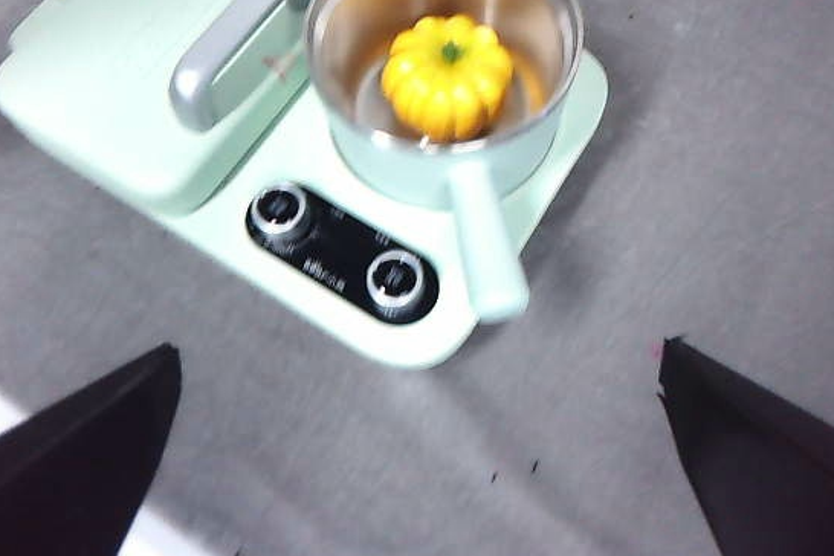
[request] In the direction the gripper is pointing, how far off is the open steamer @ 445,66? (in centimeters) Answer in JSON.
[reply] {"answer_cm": 30.7}
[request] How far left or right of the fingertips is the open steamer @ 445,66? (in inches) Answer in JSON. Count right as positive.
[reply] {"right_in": 0.6}
